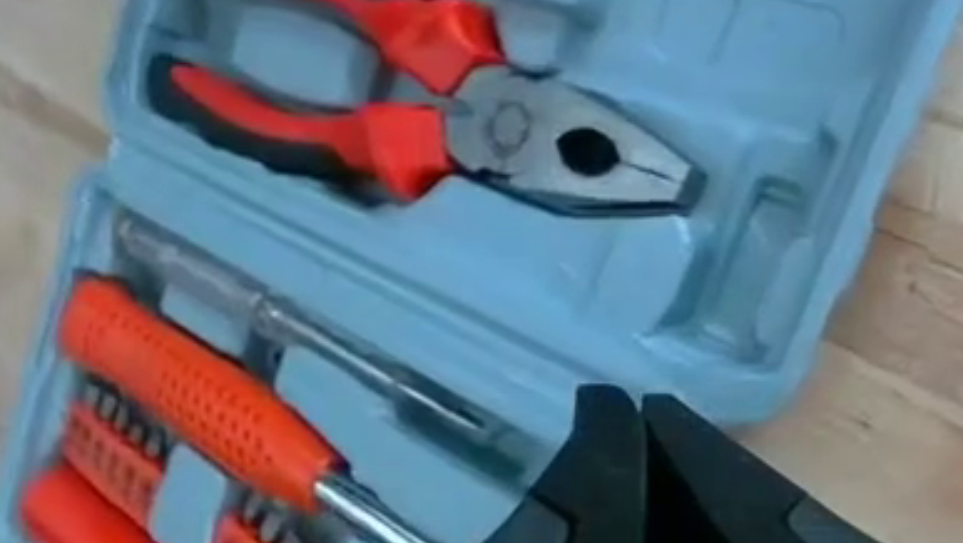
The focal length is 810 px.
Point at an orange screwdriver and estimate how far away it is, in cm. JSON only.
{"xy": [197, 389], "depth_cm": 19.1}
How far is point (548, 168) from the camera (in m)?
0.156
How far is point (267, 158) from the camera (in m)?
0.190
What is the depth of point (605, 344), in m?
0.146
